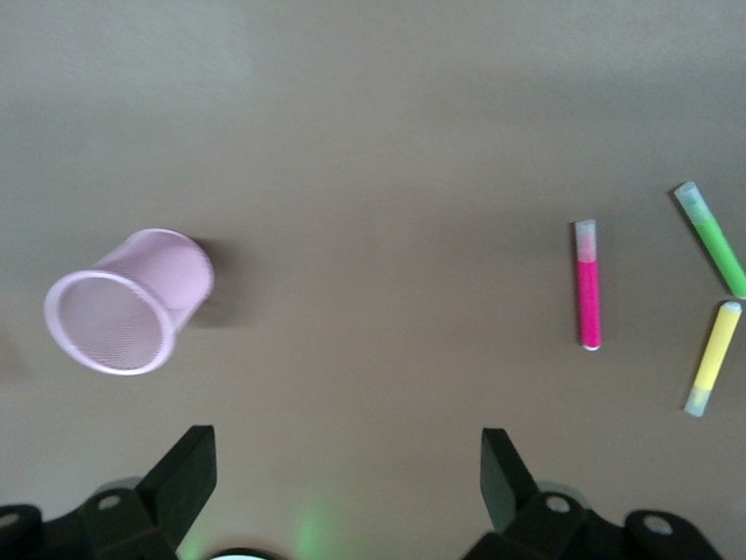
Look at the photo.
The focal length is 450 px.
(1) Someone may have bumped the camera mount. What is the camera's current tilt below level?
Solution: 65°
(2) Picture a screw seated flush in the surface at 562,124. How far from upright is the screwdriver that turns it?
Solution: 0°
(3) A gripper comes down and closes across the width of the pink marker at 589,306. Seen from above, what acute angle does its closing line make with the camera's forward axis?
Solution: 77°
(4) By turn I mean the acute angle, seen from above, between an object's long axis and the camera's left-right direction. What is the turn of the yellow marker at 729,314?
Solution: 87°
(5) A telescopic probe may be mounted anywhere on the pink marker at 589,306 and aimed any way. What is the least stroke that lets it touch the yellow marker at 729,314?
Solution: 0.101 m
